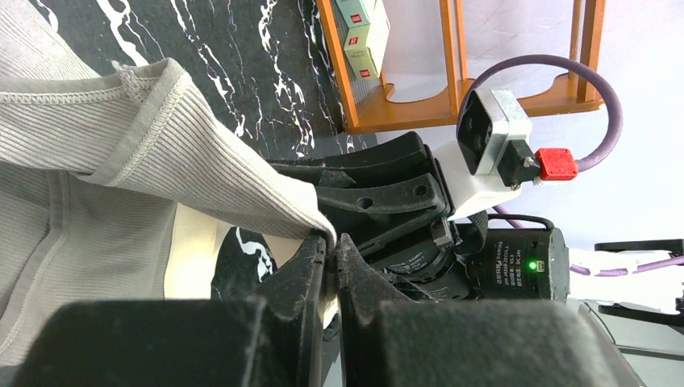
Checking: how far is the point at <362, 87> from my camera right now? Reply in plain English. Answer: Along the camera's viewing axis, the point at <362, 87> is 522 millimetres out.
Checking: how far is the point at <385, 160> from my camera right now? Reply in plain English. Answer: Along the camera's viewing axis, the point at <385, 160> is 227 millimetres out.
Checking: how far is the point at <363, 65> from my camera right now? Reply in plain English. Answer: Along the camera's viewing axis, the point at <363, 65> is 472 millimetres out.
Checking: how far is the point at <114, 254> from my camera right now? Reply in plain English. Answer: Along the camera's viewing axis, the point at <114, 254> is 191 millimetres out.
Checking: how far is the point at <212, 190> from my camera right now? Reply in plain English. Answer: Along the camera's viewing axis, the point at <212, 190> is 124 millimetres out.
